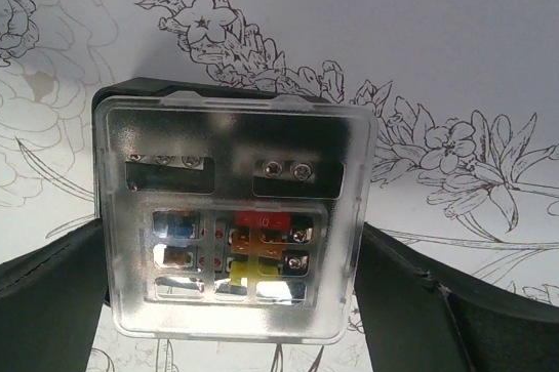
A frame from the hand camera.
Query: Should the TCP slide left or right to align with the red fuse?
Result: right
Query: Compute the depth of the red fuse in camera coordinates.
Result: 128 mm
